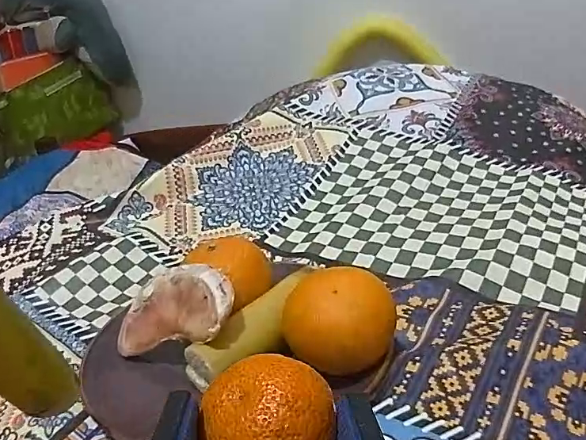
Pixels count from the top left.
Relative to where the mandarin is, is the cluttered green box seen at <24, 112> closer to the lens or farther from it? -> Farther
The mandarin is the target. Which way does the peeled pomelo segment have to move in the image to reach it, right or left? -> Right
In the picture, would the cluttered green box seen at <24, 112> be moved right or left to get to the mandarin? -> Right
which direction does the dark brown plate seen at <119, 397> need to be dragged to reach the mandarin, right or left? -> Right
